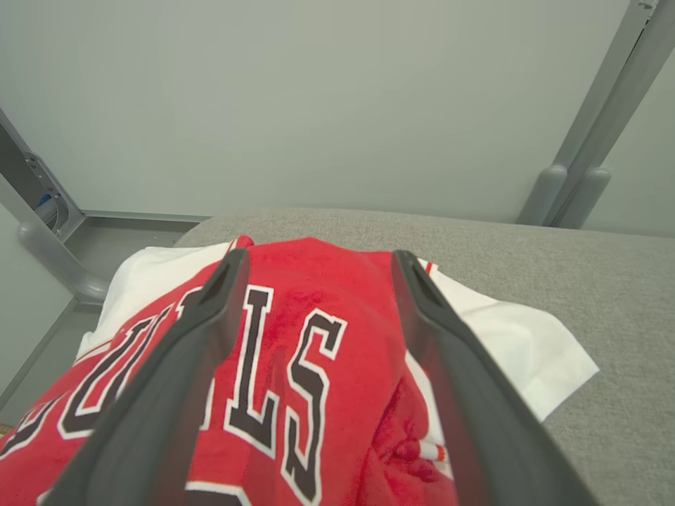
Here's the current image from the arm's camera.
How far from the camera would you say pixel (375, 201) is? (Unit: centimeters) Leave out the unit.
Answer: 62.3
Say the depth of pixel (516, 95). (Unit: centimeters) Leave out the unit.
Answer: 46.5
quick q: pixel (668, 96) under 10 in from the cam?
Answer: nope
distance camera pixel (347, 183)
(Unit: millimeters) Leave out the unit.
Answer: 603
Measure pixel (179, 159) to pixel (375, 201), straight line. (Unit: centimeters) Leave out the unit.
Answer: 36.6
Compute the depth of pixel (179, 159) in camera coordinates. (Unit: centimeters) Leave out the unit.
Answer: 60.1
